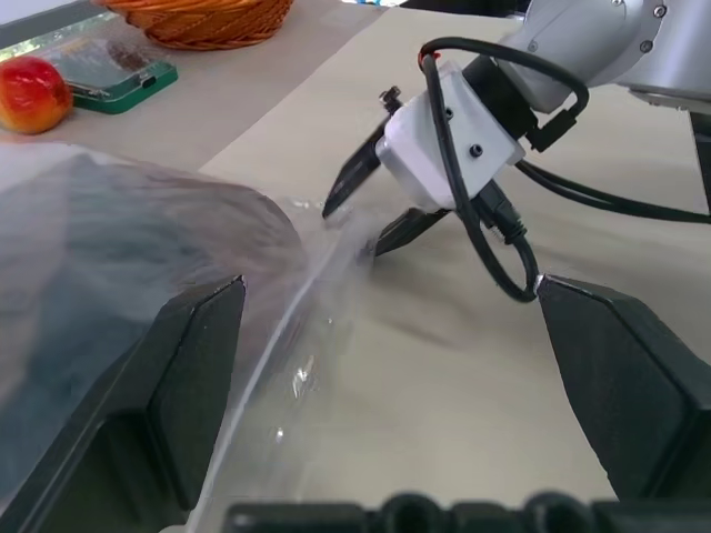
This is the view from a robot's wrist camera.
Of the two, the spot at pixel x=267, y=48 and the spot at pixel x=579, y=43, which is closest to the camera?
the spot at pixel x=579, y=43
Measure the straight-line distance from the spot at pixel x=579, y=43 to the spot at pixel x=72, y=128. A rough figure will do.
40 cm
The spot at pixel x=72, y=128 — depth? A rough figure will do.
39 cm
i need the depth for the spot at pixel x=467, y=91
A rough figure will do.
20 cm
Which has the larger distance to the camera, the spot at pixel x=189, y=156 or the spot at pixel x=341, y=305?
the spot at pixel x=189, y=156
Find the distance between the spot at pixel x=646, y=496 and the camera. A rough figure will do.
7 cm
If you stretched a string from the spot at pixel x=189, y=156 straight to the spot at pixel x=267, y=48, how long would it be? A rough figure will do.
23 cm
How far is the spot at pixel x=341, y=305 to the spot at pixel x=467, y=91? A rough figure will do.
13 cm
